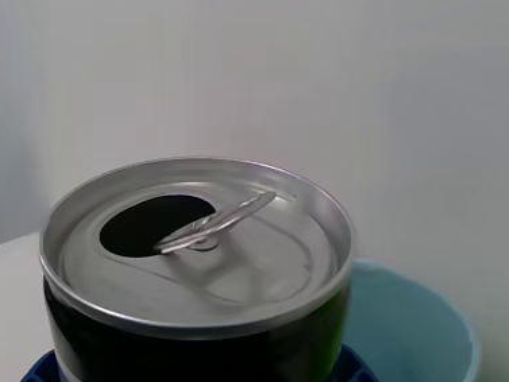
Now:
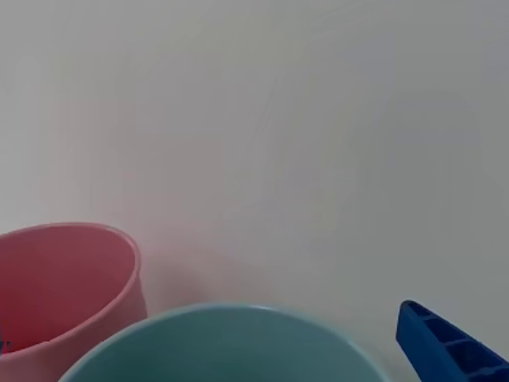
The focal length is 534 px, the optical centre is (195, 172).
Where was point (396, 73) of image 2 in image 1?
[477, 91]
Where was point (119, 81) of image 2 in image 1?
[236, 90]
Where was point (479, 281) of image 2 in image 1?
out of view
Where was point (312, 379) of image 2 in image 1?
[396, 324]
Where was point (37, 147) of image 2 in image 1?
[145, 144]
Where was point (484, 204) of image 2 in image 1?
out of view
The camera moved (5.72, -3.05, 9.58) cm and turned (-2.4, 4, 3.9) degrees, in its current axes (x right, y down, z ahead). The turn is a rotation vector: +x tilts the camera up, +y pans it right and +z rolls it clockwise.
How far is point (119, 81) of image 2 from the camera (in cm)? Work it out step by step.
In image 1: (236, 90)
Lens distortion: small
With the camera's turn undone = (236, 90) rotated by (2.4, -4, -3.9) degrees = (192, 66)
Disparity in x = 192 - 119 = 73 px
Pixels from centre = 192 - 195 = -3 px
Depth = (focal length * move right - pixels from centre * move ahead) / disparity = (534 * 5.72 - (-3) * 9.58) / 73 = (3054.48 - (-28.74)) / 73 = 3083.22 / 73 = 42.2 cm
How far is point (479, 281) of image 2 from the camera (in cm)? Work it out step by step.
In image 1: out of view, so can't triangulate
Estimated depth ~ 26.1 cm
